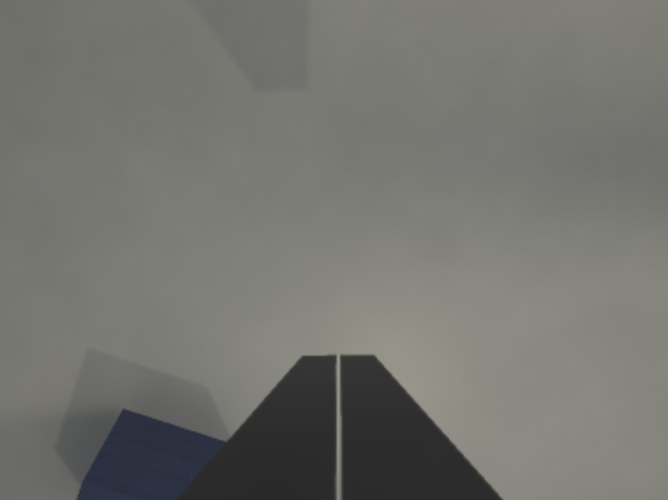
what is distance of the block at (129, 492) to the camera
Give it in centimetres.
21.1 cm.
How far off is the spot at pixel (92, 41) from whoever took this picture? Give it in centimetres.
21.3 cm.
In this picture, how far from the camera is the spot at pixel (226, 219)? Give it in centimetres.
23.1 cm.
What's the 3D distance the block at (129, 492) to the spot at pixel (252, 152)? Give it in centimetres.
12.2 cm.
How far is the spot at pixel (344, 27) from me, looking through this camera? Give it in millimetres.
213 mm.
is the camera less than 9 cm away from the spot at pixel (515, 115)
No.
